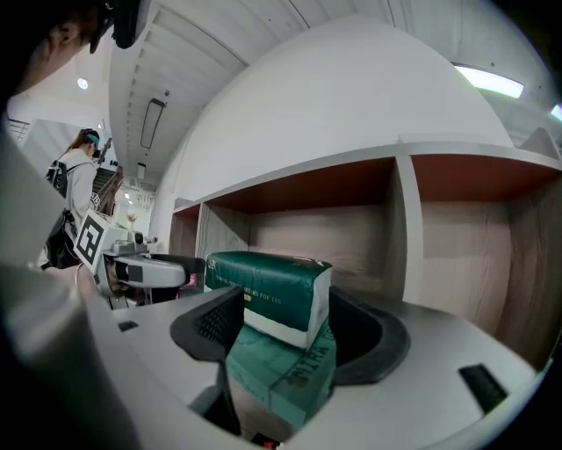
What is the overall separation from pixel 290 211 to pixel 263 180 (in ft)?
0.45

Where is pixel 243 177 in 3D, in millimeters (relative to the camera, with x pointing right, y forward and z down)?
(-126, 398, -145)

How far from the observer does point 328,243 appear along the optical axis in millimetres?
225

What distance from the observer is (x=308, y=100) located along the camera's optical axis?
302 mm

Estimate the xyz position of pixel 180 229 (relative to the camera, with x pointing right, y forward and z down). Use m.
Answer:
(-0.398, 0.438, 0.024)

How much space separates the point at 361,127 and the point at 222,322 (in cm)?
35.2

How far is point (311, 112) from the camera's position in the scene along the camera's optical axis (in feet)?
0.95

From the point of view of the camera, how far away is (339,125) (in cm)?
24.2

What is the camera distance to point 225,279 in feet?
0.50

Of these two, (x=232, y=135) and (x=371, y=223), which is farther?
(x=232, y=135)

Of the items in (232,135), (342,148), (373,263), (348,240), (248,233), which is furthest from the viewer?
(232,135)

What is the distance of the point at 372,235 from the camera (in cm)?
18.7

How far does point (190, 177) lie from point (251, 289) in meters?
0.96

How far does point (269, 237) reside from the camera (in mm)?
304

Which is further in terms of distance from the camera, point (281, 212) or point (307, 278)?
point (281, 212)

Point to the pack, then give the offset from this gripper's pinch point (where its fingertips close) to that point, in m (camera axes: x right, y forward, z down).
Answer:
(272, 294), offset (-0.004, 0.012, 0.015)

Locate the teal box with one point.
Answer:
(281, 378)

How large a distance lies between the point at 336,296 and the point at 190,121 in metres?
2.66

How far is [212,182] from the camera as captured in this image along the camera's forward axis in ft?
1.75
